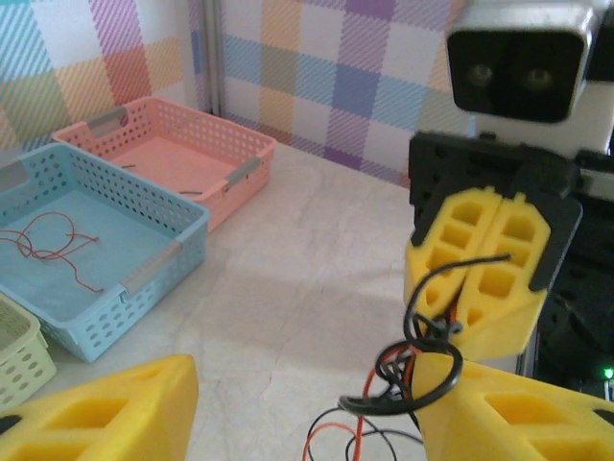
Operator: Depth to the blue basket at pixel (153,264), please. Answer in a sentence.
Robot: In this image, the depth of the blue basket at pixel (153,264) is roughly 39.8 centimeters.
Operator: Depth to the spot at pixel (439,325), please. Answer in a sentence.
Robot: In this image, the depth of the spot at pixel (439,325) is roughly 12.8 centimeters.
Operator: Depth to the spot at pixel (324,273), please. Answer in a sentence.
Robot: In this image, the depth of the spot at pixel (324,273) is roughly 52.2 centimeters.
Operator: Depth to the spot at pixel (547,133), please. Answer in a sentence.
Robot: In this image, the depth of the spot at pixel (547,133) is roughly 15.5 centimeters.
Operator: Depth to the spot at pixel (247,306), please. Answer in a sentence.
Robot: In this image, the depth of the spot at pixel (247,306) is roughly 46.8 centimeters.
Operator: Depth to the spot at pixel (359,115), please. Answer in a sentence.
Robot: In this image, the depth of the spot at pixel (359,115) is roughly 75.1 centimeters.
